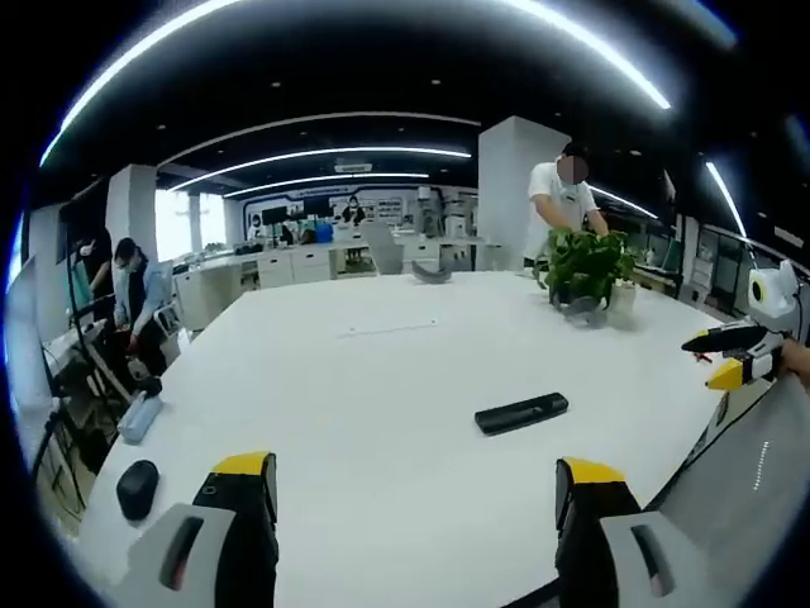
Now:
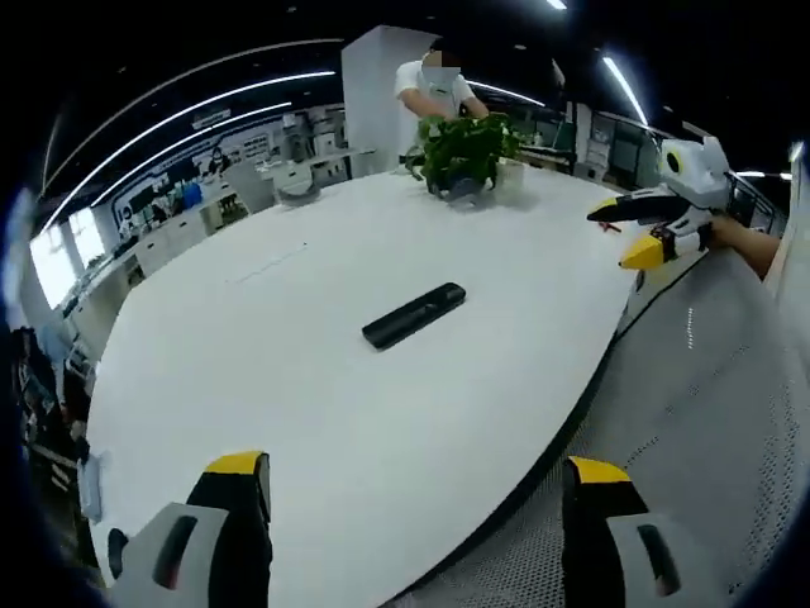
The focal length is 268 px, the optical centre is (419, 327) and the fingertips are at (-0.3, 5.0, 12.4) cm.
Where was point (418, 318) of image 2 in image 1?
[525, 417]
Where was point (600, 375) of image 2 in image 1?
[662, 498]
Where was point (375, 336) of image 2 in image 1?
[485, 422]
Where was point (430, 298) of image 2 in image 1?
[539, 402]
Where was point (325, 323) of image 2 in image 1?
[441, 399]
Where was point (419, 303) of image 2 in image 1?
[528, 404]
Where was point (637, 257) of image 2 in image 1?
[721, 377]
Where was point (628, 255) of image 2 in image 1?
[714, 375]
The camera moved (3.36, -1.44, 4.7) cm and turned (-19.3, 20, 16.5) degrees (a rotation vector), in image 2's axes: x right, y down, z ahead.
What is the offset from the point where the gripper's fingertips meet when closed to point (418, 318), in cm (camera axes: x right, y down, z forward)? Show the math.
Match in image 1: (525, 417)
Lens distortion: too large to triangulate
Estimated depth ≈ 33.1 cm
Right of the camera = (x - centre x) · depth / focal length = (418 - 419) · 33.1 / 268 = -0.1 cm
Down from the camera = (y - centre y) · depth / focal length = (318 - 327) · 33.1 / 268 = -1.1 cm
Offset = (right, down, depth) - fingertips = (-0.1, -1.1, 33.1) - (-0.3, 5.0, 12.4) = (0.2, -6.1, 20.7) cm
Is that point where the fingertips would close? no
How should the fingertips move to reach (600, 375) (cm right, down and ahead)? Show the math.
Match in image 1: (662, 498)
Lens distortion: too large to triangulate
Estimated depth ≈ 26.9 cm
Right of the camera ≈ 22.0 cm
Down from the camera ≈ 5.8 cm
Offset = (right, down, depth) - fingertips = (22.0, 5.8, 26.9) - (-0.3, 5.0, 12.4) = (22.3, 0.8, 14.5) cm
Is that point where the fingertips would close? no
